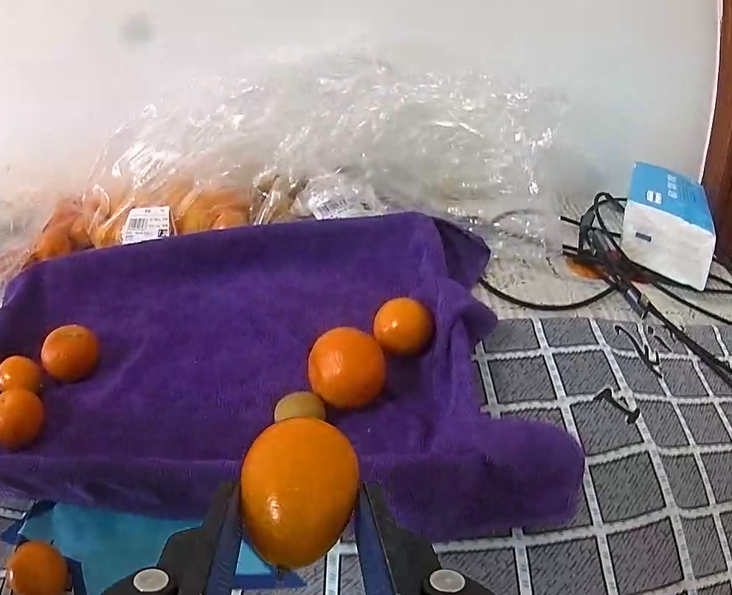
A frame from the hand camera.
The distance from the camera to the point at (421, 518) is 18 centimeters.
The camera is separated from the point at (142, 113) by 36 centimeters.
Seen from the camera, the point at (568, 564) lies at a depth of 16 centimeters.
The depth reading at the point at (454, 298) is 25 centimeters.
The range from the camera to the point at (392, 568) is 8 centimeters.
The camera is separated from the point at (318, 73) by 39 centimeters.
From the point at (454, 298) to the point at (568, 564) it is 15 centimeters.
